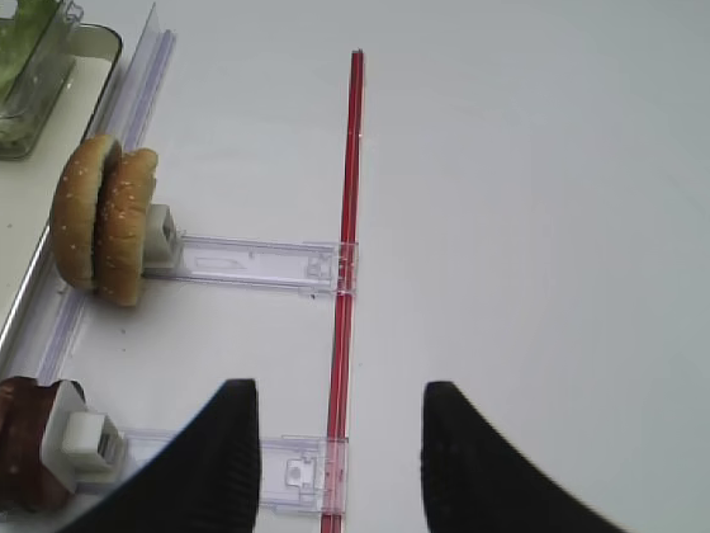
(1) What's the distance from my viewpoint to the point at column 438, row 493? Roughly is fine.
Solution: Around 0.11 meters.
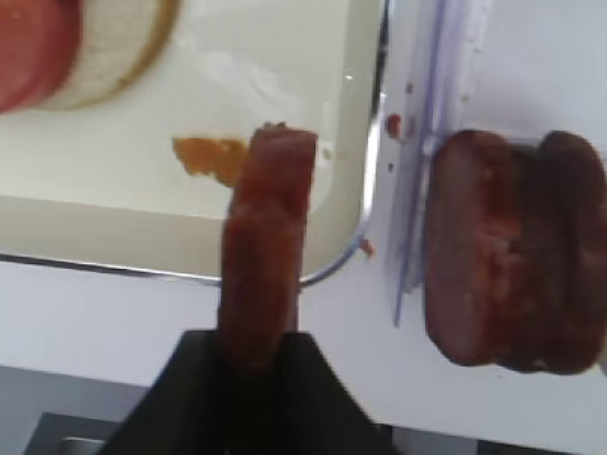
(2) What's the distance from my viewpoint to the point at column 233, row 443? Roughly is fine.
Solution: Around 0.11 meters.
